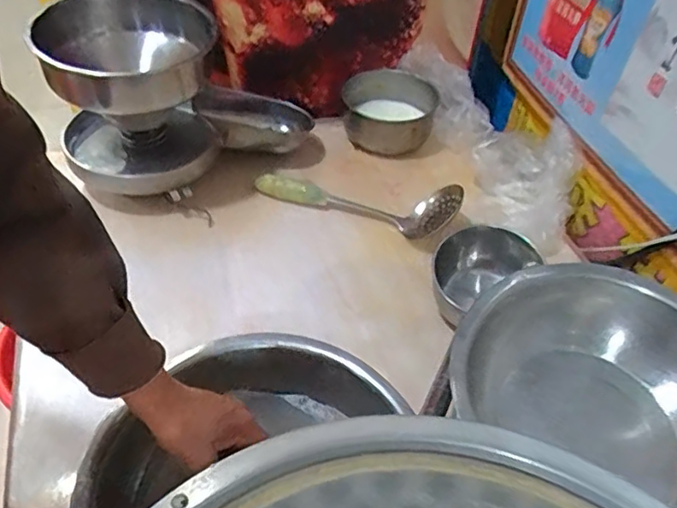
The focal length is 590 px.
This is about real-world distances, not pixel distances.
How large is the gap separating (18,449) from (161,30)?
0.623 meters

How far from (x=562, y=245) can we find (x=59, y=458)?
76.6 centimetres

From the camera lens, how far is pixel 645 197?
871 mm

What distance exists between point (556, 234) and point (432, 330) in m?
0.303

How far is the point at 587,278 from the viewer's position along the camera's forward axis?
2.185 ft

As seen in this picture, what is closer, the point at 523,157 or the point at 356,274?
the point at 356,274

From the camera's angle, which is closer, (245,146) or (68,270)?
(68,270)

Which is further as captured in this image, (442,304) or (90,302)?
(442,304)

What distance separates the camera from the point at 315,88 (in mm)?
1136

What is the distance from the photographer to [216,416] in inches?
20.41

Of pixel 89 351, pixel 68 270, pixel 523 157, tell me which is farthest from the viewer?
pixel 523 157

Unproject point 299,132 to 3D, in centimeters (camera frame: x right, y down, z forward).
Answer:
(-6.8, -21.2, 103.5)

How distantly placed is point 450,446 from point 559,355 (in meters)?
0.518

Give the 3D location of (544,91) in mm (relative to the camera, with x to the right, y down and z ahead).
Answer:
(355, -281, 1033)

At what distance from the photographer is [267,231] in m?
0.957

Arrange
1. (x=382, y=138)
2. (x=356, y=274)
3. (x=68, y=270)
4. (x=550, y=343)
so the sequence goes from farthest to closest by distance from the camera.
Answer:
(x=382, y=138)
(x=356, y=274)
(x=550, y=343)
(x=68, y=270)

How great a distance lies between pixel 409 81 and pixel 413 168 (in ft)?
0.597

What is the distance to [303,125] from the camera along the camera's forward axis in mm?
1044

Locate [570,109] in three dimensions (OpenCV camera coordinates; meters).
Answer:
(0.375, -0.233, 0.969)

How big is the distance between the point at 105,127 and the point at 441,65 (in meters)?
0.600

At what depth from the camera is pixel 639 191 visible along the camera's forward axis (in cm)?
87.5

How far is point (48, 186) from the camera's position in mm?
403

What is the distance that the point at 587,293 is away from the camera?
652mm
